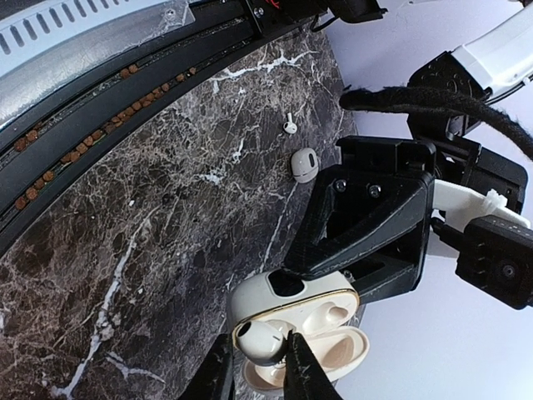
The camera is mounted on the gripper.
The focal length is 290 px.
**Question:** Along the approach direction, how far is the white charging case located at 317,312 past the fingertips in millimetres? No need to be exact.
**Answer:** The white charging case located at 317,312: 13 mm.

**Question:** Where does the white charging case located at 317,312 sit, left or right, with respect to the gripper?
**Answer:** Confirmed: right.

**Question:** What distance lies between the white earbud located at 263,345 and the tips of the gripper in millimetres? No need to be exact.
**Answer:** 4 mm from the fingertips.

